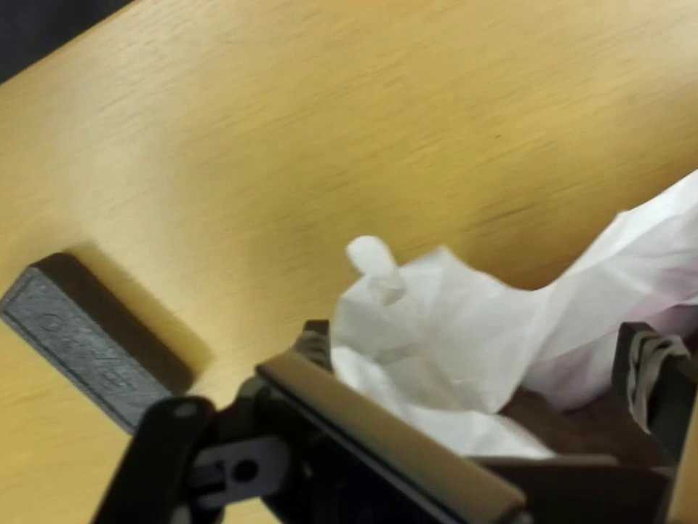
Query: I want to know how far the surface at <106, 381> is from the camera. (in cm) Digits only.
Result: 35.4
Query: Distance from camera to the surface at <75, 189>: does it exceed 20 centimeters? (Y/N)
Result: Y
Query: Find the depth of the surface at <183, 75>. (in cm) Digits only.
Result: 31.8
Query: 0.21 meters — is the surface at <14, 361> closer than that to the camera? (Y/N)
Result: N
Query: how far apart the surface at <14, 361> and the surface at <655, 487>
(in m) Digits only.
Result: 0.438
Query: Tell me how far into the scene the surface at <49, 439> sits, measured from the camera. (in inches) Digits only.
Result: 16.8
